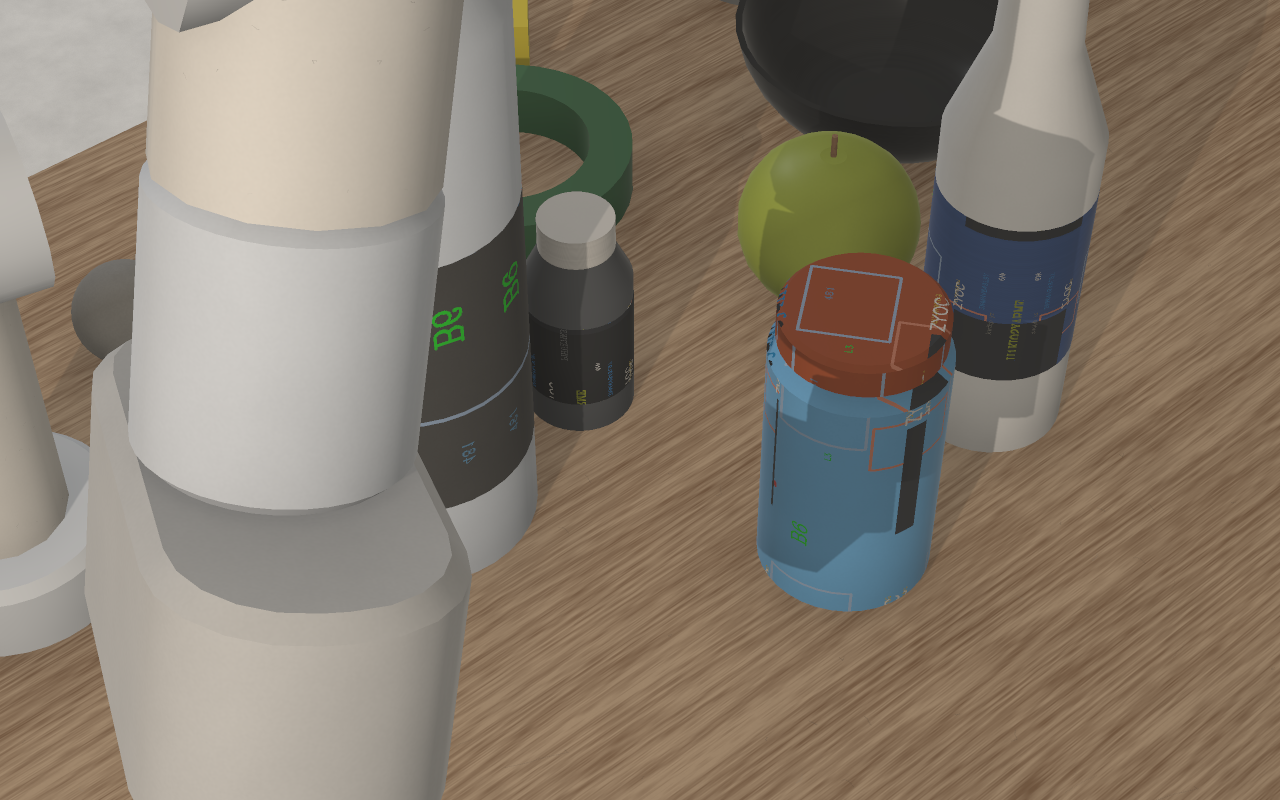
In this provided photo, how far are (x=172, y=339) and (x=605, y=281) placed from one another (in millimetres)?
470

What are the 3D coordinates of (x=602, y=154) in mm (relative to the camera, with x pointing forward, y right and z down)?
(981, -16, -107)

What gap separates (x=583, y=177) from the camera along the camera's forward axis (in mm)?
970

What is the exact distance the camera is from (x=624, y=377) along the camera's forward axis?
88.9 centimetres

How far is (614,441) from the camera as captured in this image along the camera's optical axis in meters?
0.893

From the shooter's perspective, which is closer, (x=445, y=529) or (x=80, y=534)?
(x=445, y=529)

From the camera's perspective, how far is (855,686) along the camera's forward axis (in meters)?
0.808

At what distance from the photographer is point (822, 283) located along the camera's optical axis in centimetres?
76.9

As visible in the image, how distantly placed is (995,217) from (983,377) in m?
0.079

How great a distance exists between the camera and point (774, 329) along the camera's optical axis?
0.780m

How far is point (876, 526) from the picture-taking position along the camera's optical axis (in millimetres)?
792

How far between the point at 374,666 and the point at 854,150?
568 mm

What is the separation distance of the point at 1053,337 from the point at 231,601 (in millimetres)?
530

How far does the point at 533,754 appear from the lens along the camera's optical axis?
78.7 centimetres

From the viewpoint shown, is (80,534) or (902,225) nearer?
(80,534)

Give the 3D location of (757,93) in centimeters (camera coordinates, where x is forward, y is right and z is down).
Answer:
(105.0, 5.5, -14.3)

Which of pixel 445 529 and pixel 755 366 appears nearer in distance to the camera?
pixel 445 529

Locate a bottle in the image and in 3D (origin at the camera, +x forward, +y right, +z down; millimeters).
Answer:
(580, 314), at (852, -22, -32)
